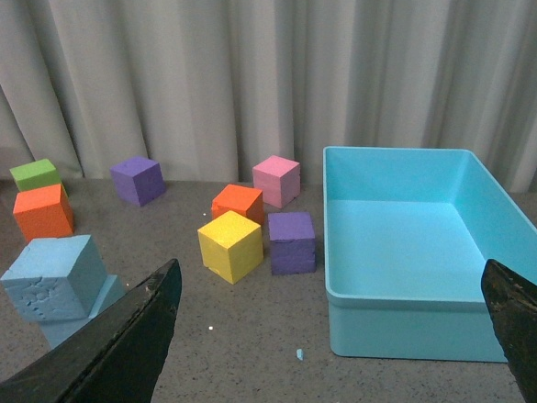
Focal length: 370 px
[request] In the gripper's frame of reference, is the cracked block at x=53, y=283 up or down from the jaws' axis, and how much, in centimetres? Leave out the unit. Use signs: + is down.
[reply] 16.7
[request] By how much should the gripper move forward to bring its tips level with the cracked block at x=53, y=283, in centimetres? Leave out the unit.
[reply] 16.1
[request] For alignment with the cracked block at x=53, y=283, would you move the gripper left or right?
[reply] left
